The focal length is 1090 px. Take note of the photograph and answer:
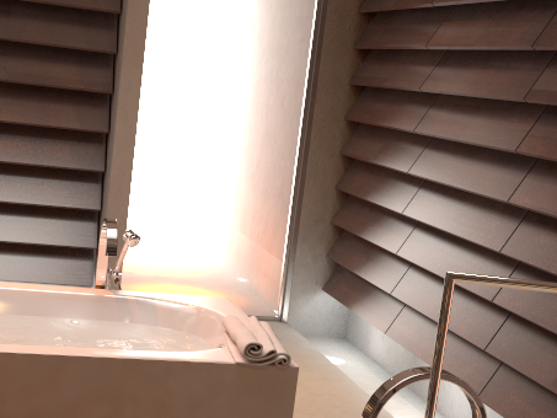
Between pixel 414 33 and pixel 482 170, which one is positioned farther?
pixel 414 33

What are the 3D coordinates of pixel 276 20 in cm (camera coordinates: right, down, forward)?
(-1, -99, 576)

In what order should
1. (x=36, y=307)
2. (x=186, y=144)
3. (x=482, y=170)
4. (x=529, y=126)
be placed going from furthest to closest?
(x=186, y=144) > (x=482, y=170) > (x=529, y=126) > (x=36, y=307)

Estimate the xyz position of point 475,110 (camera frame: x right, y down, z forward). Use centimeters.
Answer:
(81, -41, 454)

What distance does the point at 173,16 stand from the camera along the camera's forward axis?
5.61 meters

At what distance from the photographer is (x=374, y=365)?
5542mm

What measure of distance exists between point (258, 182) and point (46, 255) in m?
1.22

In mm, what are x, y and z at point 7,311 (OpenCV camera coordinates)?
(-905, 344, 3631)

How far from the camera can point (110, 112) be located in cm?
532

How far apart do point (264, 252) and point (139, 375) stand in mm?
2977

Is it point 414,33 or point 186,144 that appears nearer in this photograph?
point 414,33

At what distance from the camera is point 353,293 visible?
562cm

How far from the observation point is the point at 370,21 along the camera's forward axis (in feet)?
19.2

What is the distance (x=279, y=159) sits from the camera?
5869 mm

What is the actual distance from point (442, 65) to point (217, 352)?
7.34ft

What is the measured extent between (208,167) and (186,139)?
19 cm

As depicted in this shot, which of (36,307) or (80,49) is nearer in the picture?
(36,307)

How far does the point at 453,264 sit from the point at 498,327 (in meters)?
0.46

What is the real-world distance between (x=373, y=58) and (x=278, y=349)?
298 cm

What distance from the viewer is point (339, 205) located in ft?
19.6

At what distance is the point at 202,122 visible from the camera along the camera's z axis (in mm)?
5730

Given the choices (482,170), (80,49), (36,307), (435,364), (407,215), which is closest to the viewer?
(435,364)

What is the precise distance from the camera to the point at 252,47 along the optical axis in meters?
5.75
